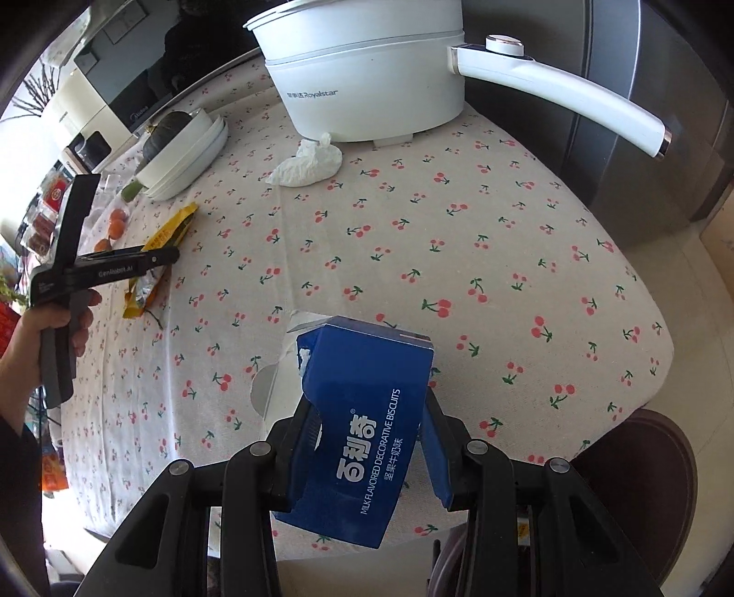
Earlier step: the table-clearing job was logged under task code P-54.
Of the table at <505, 239> and the blue biscuit box at <367, 427>, which sits deeper in the scene?
the table
Need the closer of the spot at <171, 349> and the spot at <245, 515> to the camera.
the spot at <245, 515>
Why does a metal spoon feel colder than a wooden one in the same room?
Metal conducts heat away from your hand faster than wood does.
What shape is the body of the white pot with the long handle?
Round, like a cylinder
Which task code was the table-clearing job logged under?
P-54
So is the spot at <332, 186> further from the camera than 18 inches, would you say?
no
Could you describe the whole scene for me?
A gripper is holding a blue biscuit box over a table covered with a cherry-patterned cloth. A white pot with a long handle and a crumpled white tissue are at the far side. On the left, a hand holds a second black gripper near a yellow packet, with bowls and other items behind it.
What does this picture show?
It shows two black grippers working at a table with a cherry-print cloth, one holding a blue biscuit box and the other near a yellow packet.
Kindly provide the distance between the table at <505, 239> and the spot at <258, 274>. Round it. Say it as you would aloud.
seven inches
